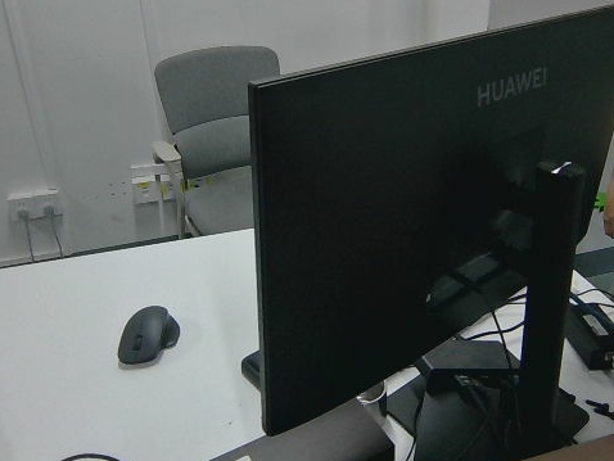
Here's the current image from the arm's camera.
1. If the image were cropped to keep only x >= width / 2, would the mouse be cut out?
Yes
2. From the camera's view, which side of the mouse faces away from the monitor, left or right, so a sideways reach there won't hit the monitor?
Left
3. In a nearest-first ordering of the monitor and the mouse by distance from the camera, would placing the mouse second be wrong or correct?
Correct
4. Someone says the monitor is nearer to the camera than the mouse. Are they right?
Yes
